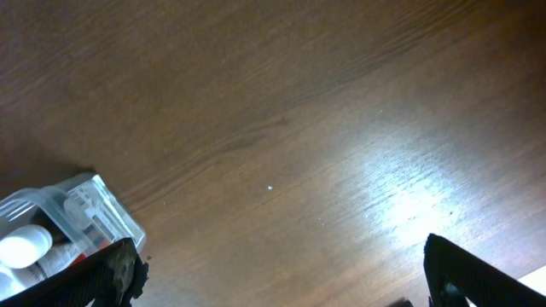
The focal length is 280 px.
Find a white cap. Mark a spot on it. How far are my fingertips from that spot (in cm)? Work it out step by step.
Where the fingertips would meet: at (269, 254), depth ≈ 9.5 cm
White cap: at (26, 244), depth ≈ 21.9 cm
Ahead = object depth - fingertip depth = 21.9 - 9.5 = 12.4 cm
Right of the fingertips ≈ -19.5 cm
Down from the fingertips ≈ 3.9 cm
Distance = √(ahead² + right² + down²) = √(12.4² + (-19.5)² + 3.9²) = 23.4 cm
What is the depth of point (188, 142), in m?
0.325
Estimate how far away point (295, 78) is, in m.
0.316
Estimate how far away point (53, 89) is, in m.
0.301
